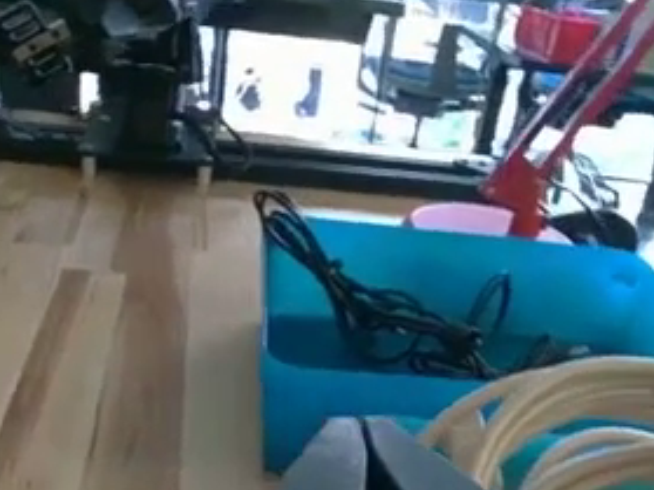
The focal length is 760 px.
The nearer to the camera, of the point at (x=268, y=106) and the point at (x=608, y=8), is the point at (x=608, y=8).
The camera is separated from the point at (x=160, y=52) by 0.69 metres.
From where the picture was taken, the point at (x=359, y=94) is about 3.51 metres away.
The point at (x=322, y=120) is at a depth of 3.55 metres.
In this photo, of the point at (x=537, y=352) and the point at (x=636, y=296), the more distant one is the point at (x=636, y=296).
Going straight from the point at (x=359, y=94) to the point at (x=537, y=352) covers 3.17 metres.
